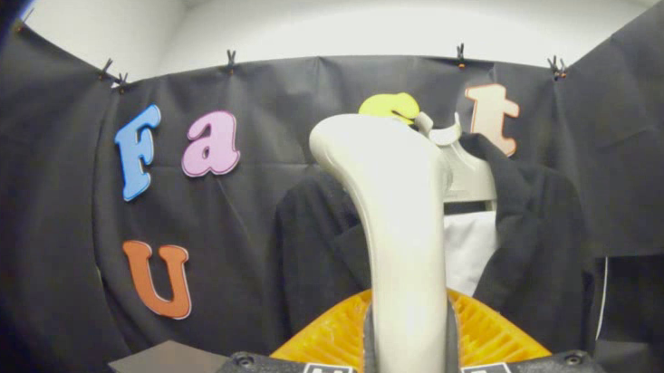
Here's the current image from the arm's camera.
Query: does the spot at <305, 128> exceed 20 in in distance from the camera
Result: yes
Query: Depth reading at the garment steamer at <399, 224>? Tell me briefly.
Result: It's 4.5 in away.
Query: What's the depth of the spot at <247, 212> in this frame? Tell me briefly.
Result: The spot at <247, 212> sits about 31.4 in away.
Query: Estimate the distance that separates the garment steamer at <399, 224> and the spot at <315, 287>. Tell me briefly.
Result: Around 8.2 in, point to point.
